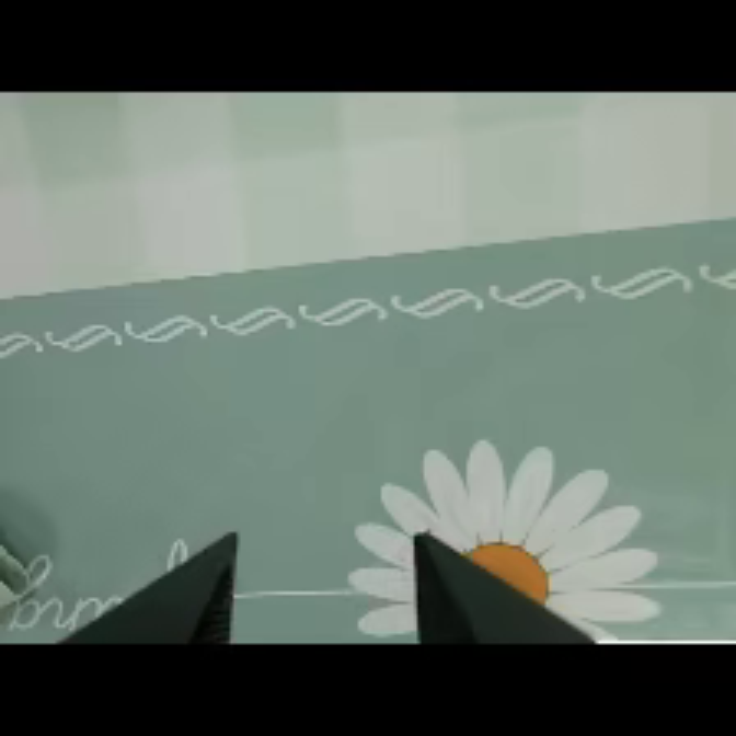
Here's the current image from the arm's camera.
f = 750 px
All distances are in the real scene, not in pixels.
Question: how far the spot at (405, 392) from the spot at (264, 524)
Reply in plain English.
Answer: It's about 0.083 m.

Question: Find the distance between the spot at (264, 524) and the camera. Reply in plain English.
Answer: The depth is 0.316 m.

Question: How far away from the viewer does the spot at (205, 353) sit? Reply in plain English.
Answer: The spot at (205, 353) sits about 0.300 m away.

